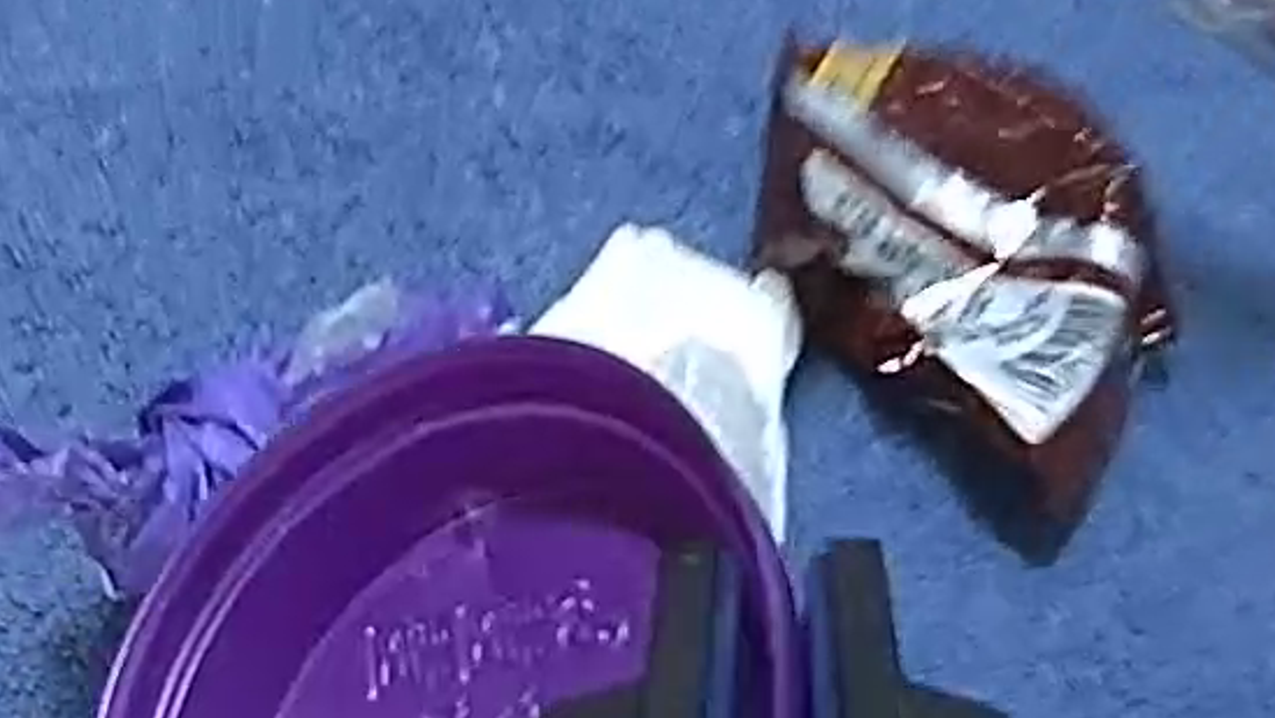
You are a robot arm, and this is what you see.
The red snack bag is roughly 4 inches across.
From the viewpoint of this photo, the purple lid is 6 inches away.
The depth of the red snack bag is 11 inches.
